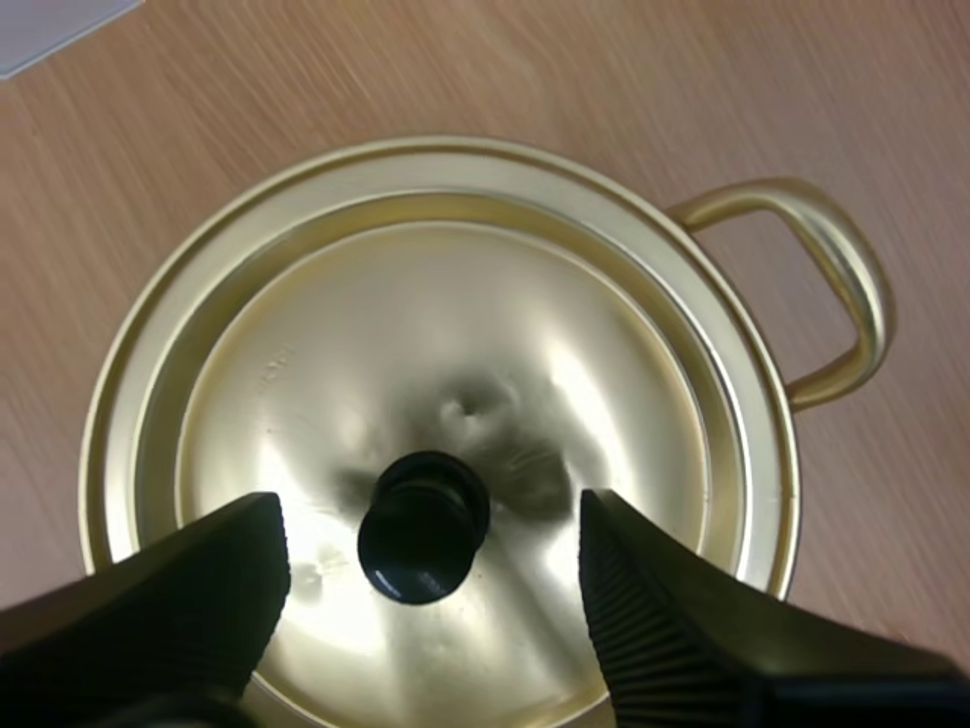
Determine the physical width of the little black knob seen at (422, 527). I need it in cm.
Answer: 2.3 cm.
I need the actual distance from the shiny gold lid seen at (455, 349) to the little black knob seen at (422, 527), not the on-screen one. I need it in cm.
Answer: 4.6 cm.
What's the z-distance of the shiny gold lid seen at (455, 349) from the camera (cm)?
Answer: 14.3 cm.
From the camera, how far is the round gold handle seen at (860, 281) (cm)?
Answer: 11.2 cm.
